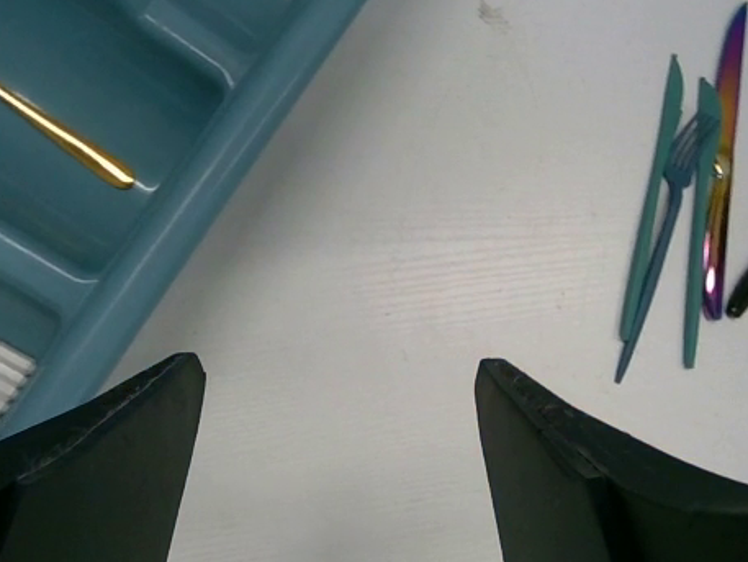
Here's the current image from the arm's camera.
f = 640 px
Tell me whether the jaws would still fall short of the teal knife located at <675, 86> once pushed 10 cm along their axis.

yep

Is the teal knife located at <675, 86> on the left or right of the gripper as seen in the photo? Tell me briefly.

Right!

Left or right of the claw is the iridescent knife located at <716, 244>? Tell me briefly.

From what I can see, right.

How much approach distance remains between the fingertips and the iridescent knife located at <716, 244> (centimetres)? Tell me briefly.

20.2 cm or so.

